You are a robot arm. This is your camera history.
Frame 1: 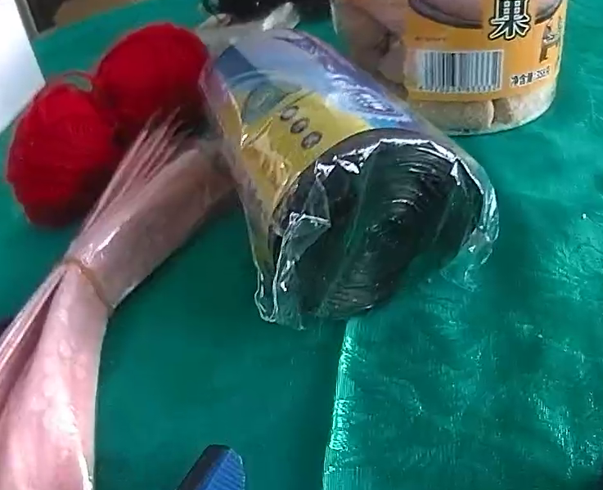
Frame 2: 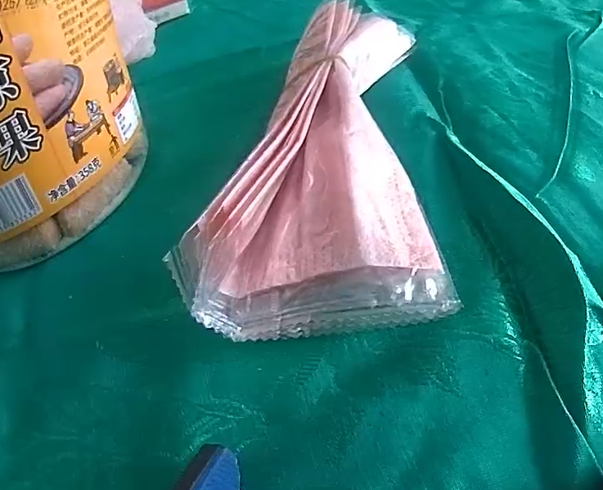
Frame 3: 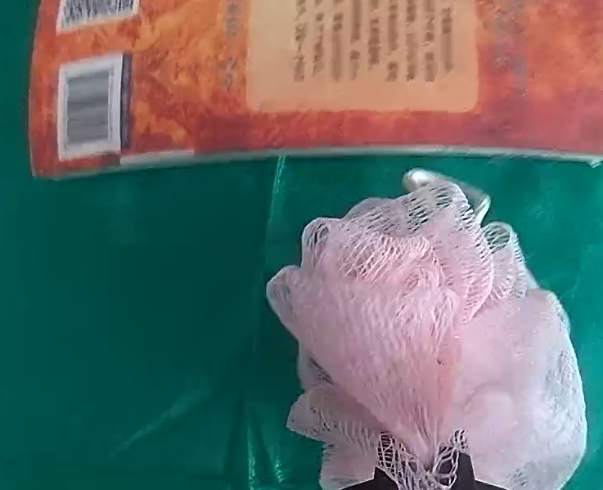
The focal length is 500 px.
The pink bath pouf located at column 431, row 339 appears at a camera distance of 110 millimeters.
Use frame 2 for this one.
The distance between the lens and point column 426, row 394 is 113 millimeters.
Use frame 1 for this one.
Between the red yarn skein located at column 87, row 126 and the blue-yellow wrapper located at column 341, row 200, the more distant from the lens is the red yarn skein.
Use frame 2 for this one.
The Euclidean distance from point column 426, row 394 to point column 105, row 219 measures 140 millimeters.
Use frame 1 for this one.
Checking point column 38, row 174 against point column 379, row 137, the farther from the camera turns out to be point column 38, row 174.
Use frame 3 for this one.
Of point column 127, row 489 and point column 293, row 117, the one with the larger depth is point column 127, row 489.
